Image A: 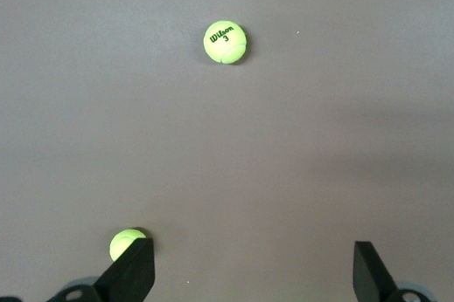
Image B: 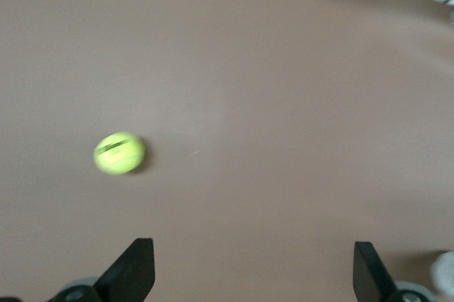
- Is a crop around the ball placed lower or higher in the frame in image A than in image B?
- higher
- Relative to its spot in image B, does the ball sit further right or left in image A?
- right
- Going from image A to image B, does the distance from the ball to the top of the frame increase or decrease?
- increase
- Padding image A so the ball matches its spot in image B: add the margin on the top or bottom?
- top
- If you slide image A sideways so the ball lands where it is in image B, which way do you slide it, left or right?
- left
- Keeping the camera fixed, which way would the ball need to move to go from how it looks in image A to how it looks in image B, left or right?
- left
